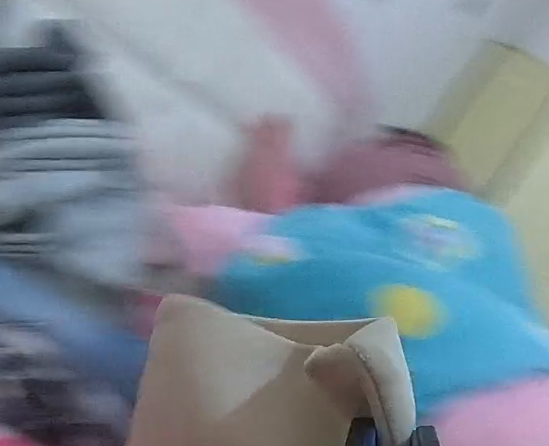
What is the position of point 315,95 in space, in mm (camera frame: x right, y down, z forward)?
(87, -293, 1354)

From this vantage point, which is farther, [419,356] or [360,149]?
[360,149]

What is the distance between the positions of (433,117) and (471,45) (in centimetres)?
32.4

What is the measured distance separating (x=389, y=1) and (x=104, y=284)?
1.367m

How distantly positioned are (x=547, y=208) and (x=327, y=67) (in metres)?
1.169

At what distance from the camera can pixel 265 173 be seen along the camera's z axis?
3.972 feet

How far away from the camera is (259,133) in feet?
4.044

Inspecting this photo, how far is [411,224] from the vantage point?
95.5cm

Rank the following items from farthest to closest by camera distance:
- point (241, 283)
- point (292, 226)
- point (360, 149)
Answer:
point (360, 149) → point (292, 226) → point (241, 283)

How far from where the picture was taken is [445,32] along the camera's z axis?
1.870 m

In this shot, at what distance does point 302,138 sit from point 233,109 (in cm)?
29.3

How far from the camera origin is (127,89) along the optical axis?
2.951 feet

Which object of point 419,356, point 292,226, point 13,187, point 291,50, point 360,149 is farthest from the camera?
point 360,149

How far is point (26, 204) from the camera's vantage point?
1.115 feet

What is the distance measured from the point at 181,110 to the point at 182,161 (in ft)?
0.330

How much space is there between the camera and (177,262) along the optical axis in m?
0.770

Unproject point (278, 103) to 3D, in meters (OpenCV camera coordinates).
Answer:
(0.003, -0.251, 1.246)

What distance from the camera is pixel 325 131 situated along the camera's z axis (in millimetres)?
1465

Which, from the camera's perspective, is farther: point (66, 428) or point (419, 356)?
point (419, 356)

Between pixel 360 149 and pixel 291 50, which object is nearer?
pixel 291 50

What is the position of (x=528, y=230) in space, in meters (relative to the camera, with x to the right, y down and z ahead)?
(0.931, 0.015, 2.071)

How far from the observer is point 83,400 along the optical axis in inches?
13.49

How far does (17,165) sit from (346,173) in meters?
1.126
